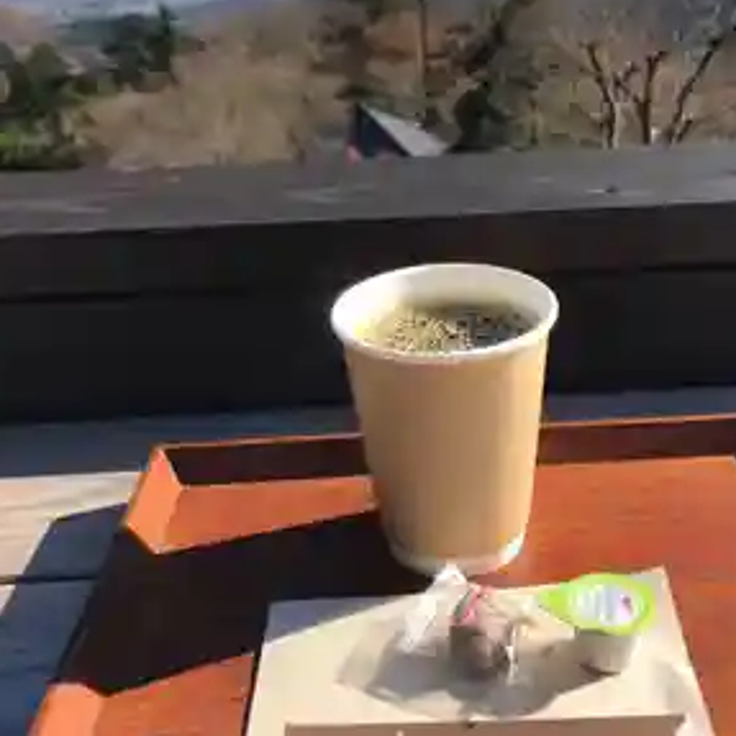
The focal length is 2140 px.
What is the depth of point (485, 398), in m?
0.77
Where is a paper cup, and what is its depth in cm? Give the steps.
Position in the image: (450, 416)
Edges: (439, 265), (465, 573)
Size in pixels = sqrt((465 - 439)**2 + (573 - 265)**2) = 309 px
True size ~ 11.3 cm
Depth = focal length * true size / size in pixels = 2140 * 11.3 / 309 = 78.3 cm
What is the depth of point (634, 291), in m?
1.04
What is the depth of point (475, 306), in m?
0.81
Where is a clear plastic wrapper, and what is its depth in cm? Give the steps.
Position in the image: (452, 655)
Edges: (344, 665), (547, 644)
Size in pixels = sqrt((547 - 344)**2 + (665 - 644)**2) = 204 px
True size ~ 7.1 cm
Depth = focal length * true size / size in pixels = 2140 * 7.1 / 204 = 74.5 cm
